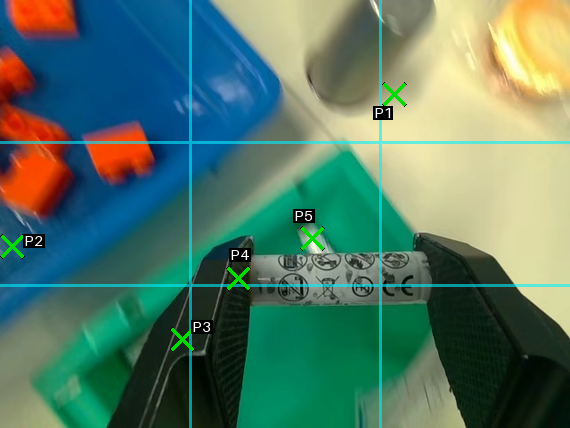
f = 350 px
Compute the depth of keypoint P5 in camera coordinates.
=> ~21.9 cm
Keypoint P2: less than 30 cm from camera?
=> yes
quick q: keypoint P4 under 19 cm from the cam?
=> yes
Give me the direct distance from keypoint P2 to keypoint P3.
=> ~17.6 cm
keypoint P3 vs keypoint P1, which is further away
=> keypoint P1
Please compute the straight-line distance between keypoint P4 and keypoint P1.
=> ~26.2 cm
